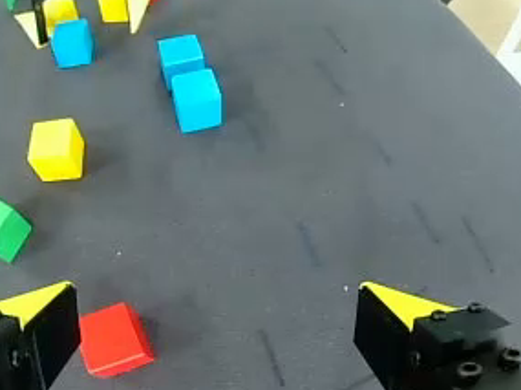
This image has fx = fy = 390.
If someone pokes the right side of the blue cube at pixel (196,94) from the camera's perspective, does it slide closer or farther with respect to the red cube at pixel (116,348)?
closer
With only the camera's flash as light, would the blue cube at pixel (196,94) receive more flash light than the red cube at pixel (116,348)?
no
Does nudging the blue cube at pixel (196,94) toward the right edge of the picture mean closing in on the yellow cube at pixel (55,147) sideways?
no
